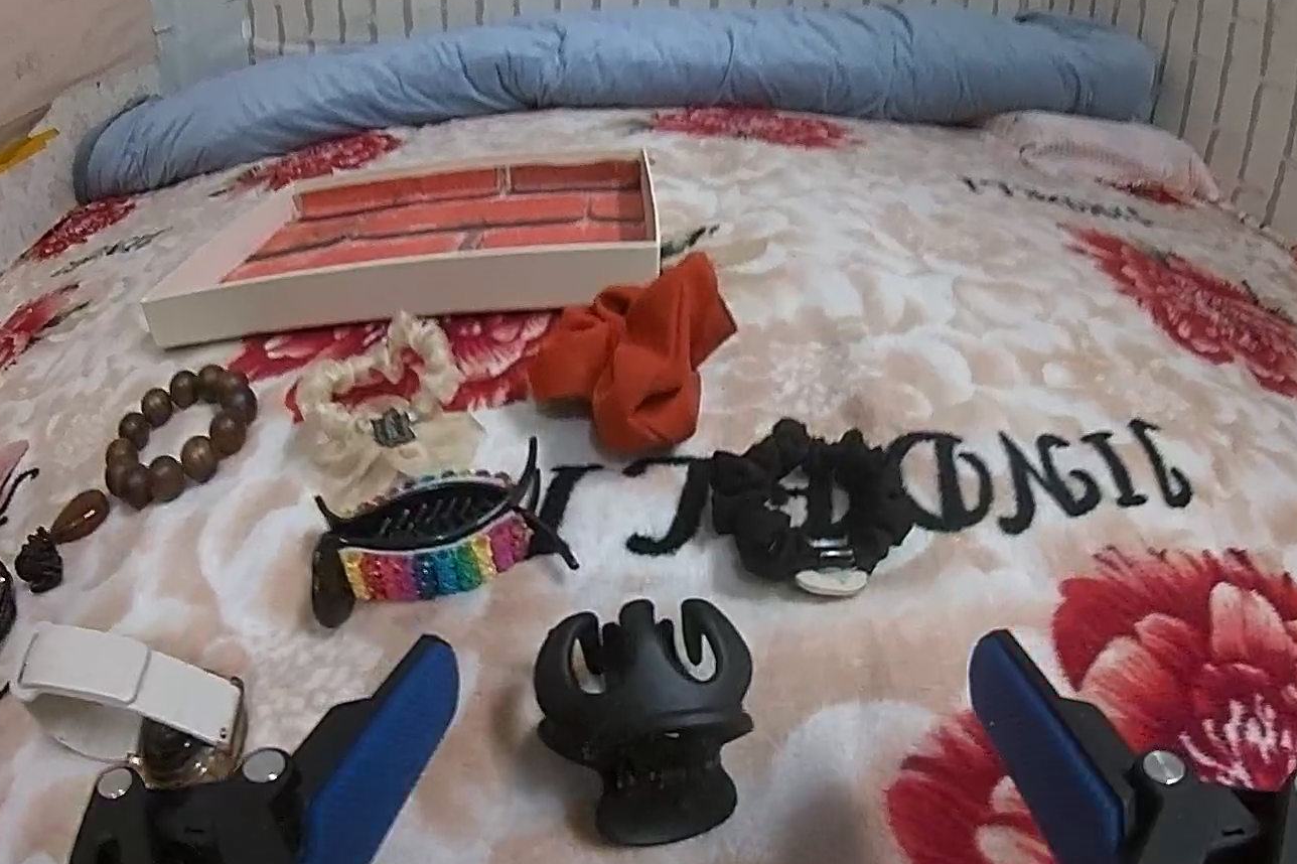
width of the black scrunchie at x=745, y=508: 6.3 cm
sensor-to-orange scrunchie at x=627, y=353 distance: 20.1 cm
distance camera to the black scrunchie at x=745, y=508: 18.9 cm
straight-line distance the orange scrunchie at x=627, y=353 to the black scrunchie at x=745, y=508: 6.3 cm
